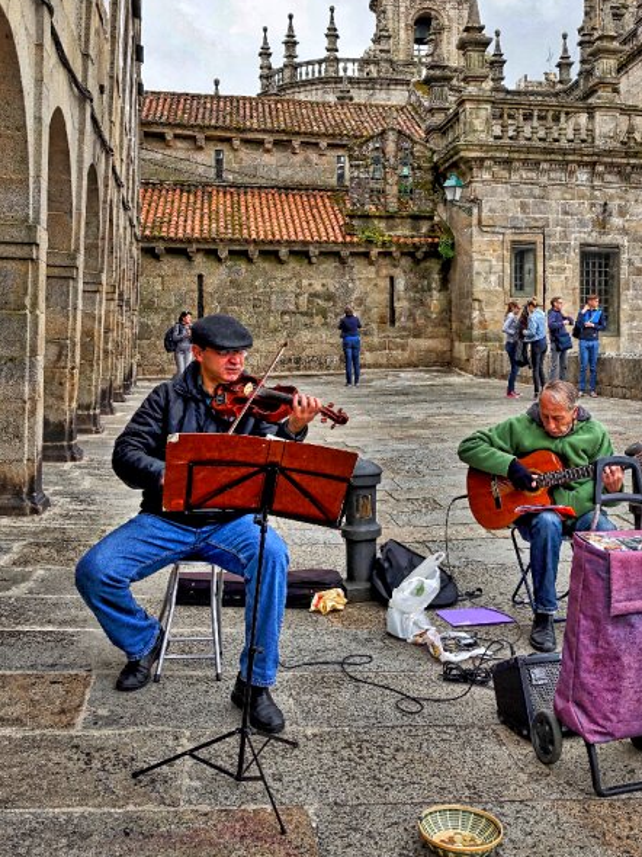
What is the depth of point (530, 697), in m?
3.719
